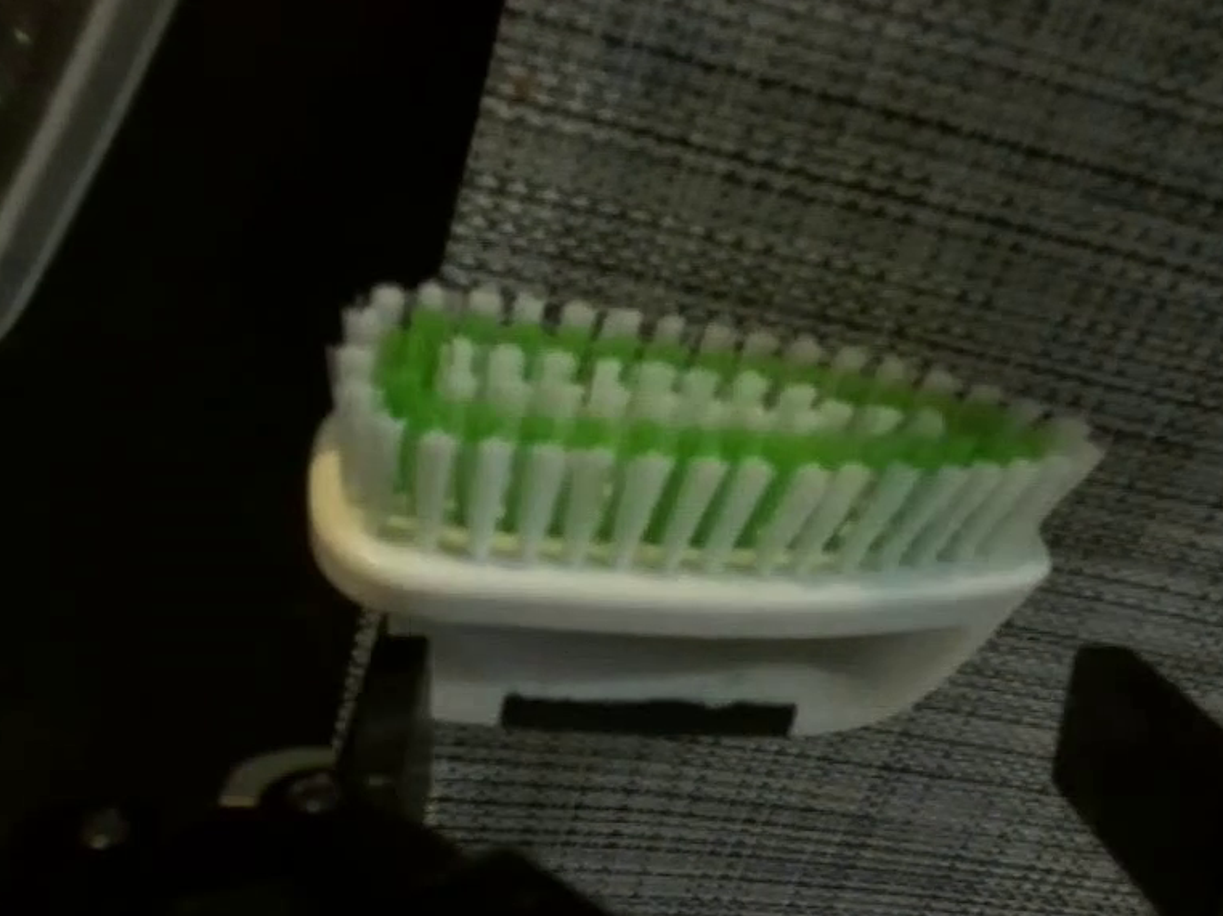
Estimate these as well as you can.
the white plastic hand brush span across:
5.5 centimetres.
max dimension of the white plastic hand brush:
10.1 centimetres.
